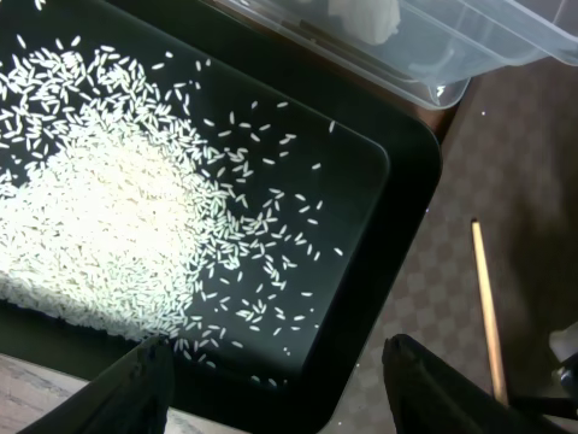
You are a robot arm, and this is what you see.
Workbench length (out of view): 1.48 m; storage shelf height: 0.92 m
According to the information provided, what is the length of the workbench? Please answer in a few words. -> 1.48 m
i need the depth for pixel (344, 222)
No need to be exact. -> 24 centimeters
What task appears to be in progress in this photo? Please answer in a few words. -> Handling or scooping rice grains
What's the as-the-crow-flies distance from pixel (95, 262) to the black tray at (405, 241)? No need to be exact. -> 17 centimeters
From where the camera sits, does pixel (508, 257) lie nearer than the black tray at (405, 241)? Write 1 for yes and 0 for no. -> 0
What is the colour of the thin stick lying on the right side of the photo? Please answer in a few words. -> Light tan or yellowish
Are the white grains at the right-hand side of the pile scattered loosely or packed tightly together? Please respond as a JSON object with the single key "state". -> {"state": "scattered loosely"}
